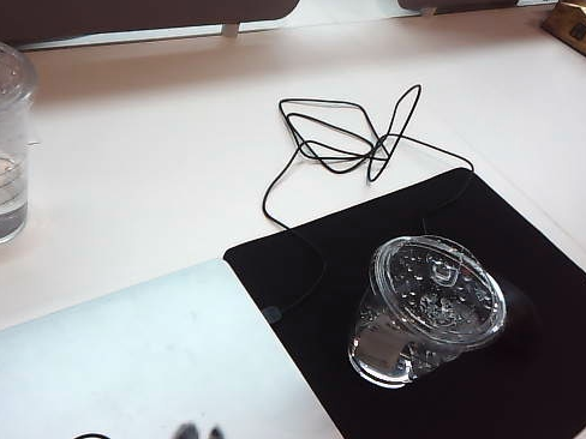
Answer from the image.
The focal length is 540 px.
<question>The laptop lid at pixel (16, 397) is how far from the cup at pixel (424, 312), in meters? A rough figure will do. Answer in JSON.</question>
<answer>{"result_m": 0.28}</answer>
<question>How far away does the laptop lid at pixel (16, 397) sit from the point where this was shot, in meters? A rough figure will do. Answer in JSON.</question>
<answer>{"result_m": 0.36}</answer>
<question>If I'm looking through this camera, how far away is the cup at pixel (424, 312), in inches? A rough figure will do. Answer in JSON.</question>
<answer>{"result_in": 15}</answer>
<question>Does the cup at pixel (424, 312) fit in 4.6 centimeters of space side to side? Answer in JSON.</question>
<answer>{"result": false}</answer>
